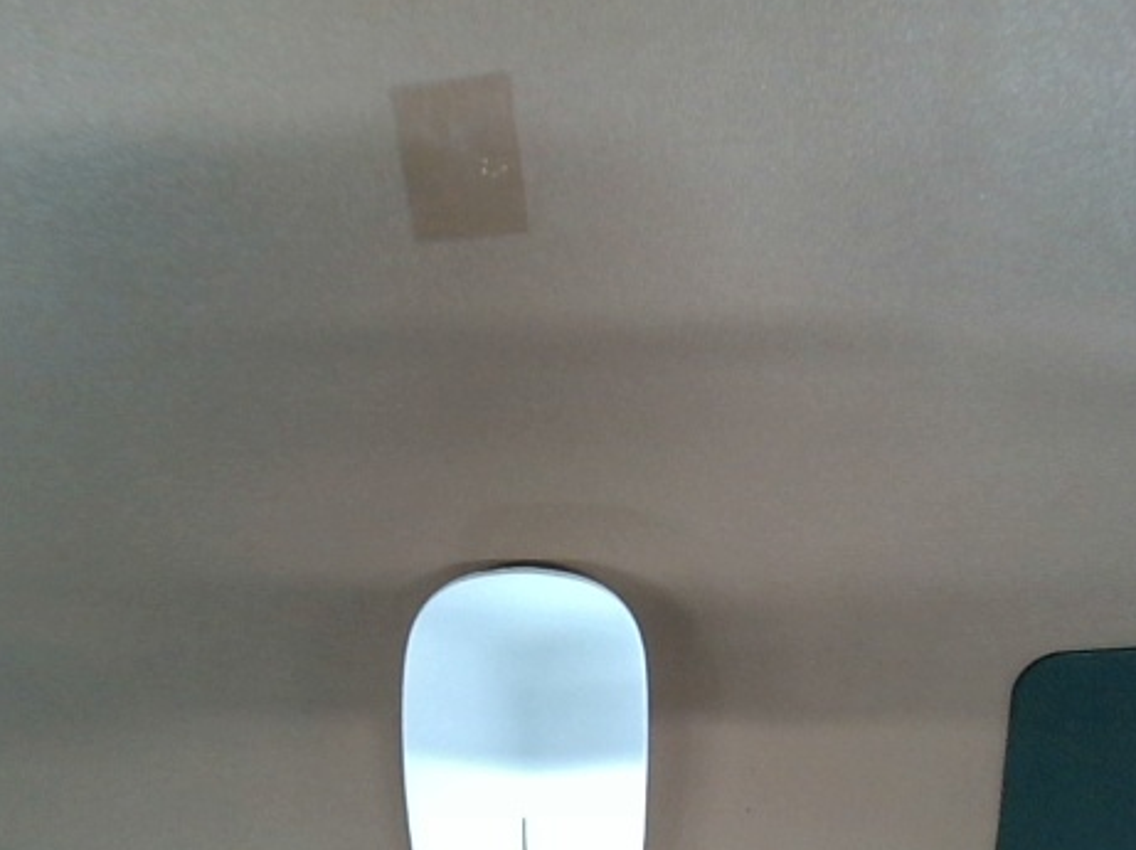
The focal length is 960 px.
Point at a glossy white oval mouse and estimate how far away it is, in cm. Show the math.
Pixel: (526, 760)
Edges: (402, 757), (649, 757)
Size in the image = 649 - 402 = 247 px
Real size ~ 6.1 cm
Depth = focal length * real size / size in the image = 960 * 6.1 / 247 = 23.7 cm
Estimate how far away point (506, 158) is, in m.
0.192
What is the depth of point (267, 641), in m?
0.239
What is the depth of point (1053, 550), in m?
0.221
